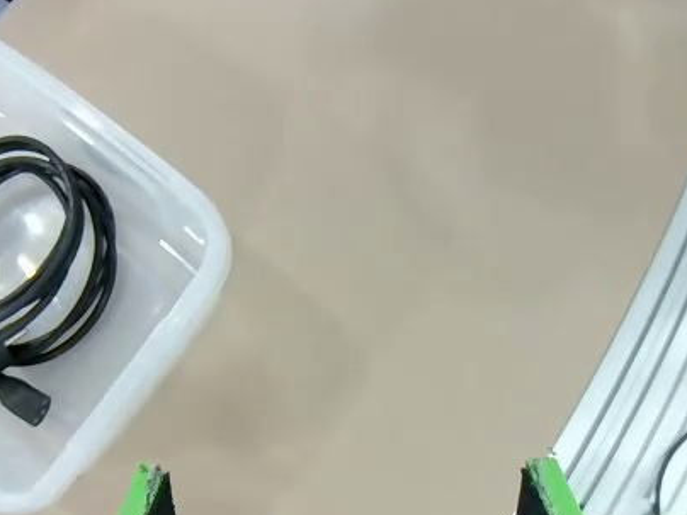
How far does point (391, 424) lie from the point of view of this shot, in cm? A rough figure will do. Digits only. 40
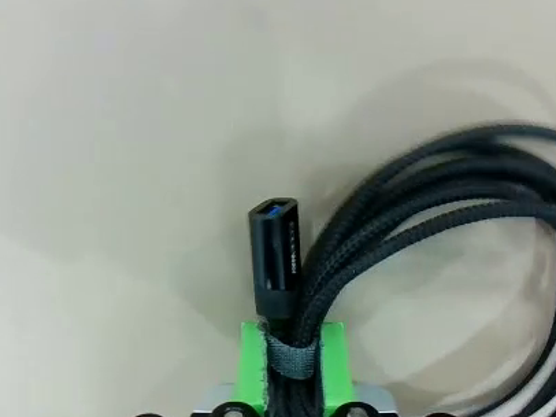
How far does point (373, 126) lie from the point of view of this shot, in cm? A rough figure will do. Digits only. 14
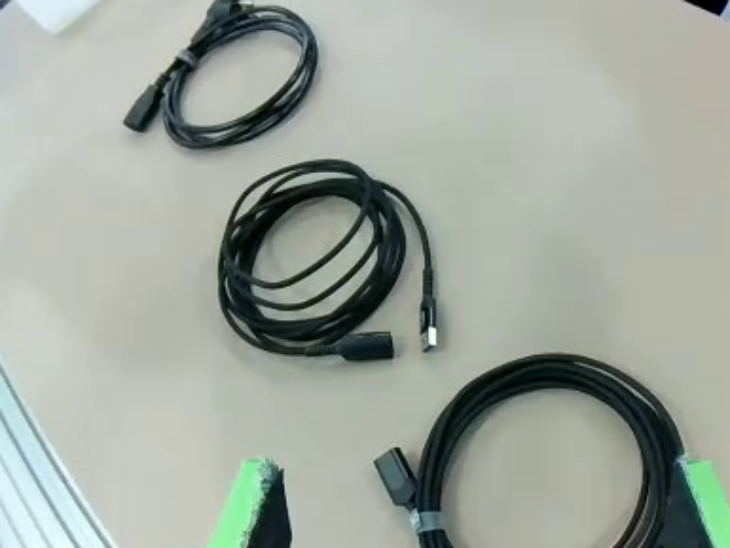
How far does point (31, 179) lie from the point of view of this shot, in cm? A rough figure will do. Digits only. 65
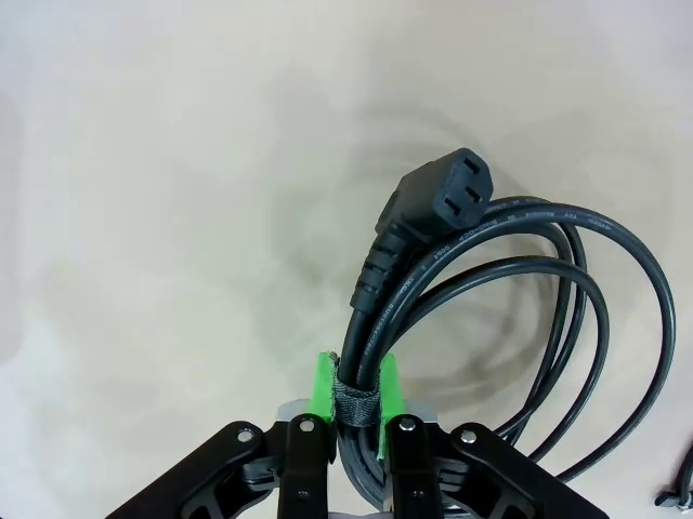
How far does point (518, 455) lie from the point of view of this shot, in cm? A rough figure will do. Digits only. 9
